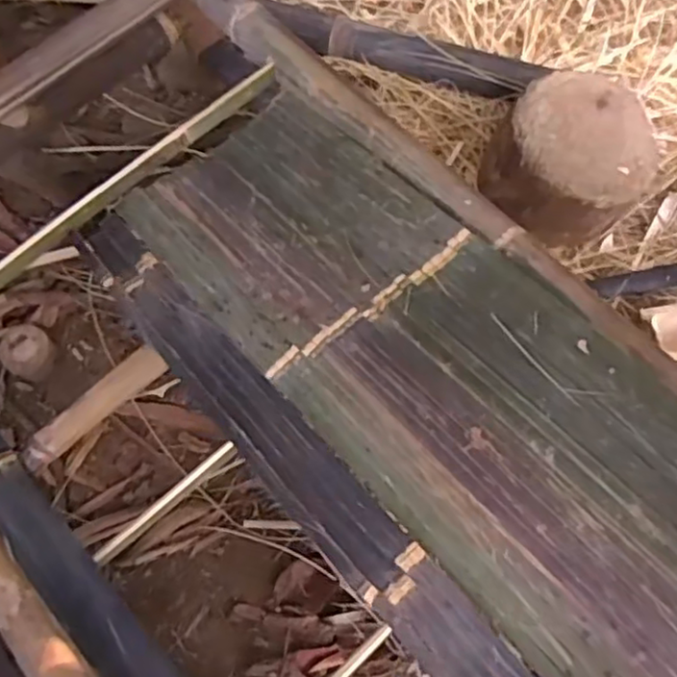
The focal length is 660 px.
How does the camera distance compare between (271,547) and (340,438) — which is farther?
(271,547)

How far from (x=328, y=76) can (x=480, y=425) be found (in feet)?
1.73

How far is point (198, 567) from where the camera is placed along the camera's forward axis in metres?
1.02

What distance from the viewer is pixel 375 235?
0.80 meters

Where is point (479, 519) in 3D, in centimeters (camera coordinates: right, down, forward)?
(13.8, 17.7, 63.1)

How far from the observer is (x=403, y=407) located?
700mm

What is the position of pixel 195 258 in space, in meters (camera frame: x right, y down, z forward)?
(-0.179, -0.100, 0.850)

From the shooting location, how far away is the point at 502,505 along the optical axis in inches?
24.86

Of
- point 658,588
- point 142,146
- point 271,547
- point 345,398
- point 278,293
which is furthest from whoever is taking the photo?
point 142,146

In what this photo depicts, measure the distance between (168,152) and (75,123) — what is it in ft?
1.65

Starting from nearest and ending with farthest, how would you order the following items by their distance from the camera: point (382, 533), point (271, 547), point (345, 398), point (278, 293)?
point (382, 533)
point (345, 398)
point (278, 293)
point (271, 547)

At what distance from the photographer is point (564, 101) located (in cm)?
103.8

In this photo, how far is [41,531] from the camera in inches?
27.04

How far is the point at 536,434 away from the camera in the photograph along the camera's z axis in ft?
2.10

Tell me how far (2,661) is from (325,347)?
0.42 meters

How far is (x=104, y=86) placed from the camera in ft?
3.80

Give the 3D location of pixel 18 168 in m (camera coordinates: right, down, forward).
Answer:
(-0.567, -0.300, 1.217)

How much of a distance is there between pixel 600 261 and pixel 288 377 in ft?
2.29

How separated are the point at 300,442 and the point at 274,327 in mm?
149

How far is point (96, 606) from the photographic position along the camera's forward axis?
64.6cm

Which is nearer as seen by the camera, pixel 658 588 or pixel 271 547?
pixel 658 588

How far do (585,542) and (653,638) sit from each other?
9.3 cm

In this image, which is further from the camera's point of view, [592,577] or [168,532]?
[168,532]
